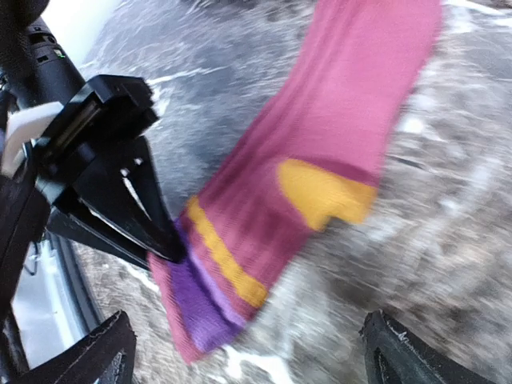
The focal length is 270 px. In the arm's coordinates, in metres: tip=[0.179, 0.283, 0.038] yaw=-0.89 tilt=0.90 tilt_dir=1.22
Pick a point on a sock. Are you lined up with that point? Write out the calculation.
Sock: pixel (302, 168)
Going straight down, the gripper lands at: (287, 318)
Error right in the picture ≈ 0.018 m
Error up in the picture ≈ 0.065 m
Picture right, in the arm's axes = (cos(yaw), sin(yaw)) = (cos(-0.89), sin(-0.89)) = (0.629, -0.777)
Picture up, in the arm's axes = (-sin(yaw), cos(yaw)) = (0.777, 0.629)
Move = error right × picture right + error up × picture up = 0.018 × (0.629, -0.777) + 0.065 × (0.777, 0.629) = (0.062, 0.027) m
Target = tip + move = (0.179, 0.283) + (0.062, 0.027) = (0.241, 0.310) m
Distance to move = √(0.062² + 0.027²) = 0.068 m
Lined up (within 0.02 m)? 0.068 ≥ 0.02, so no
